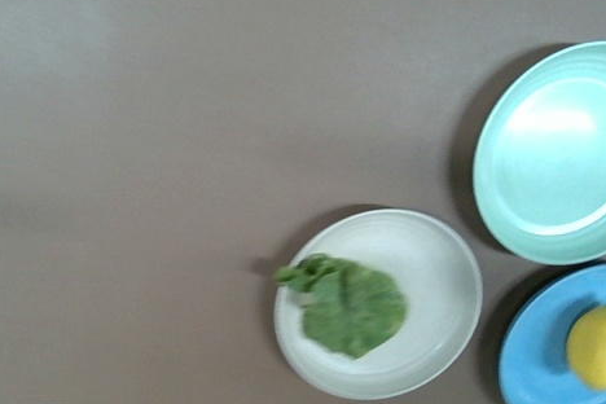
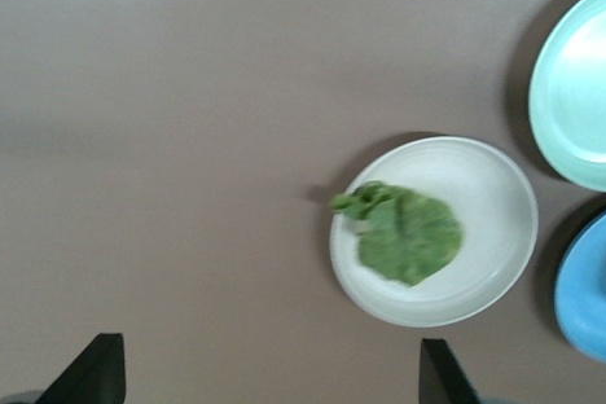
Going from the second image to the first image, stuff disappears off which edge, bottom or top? bottom
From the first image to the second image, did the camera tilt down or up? down
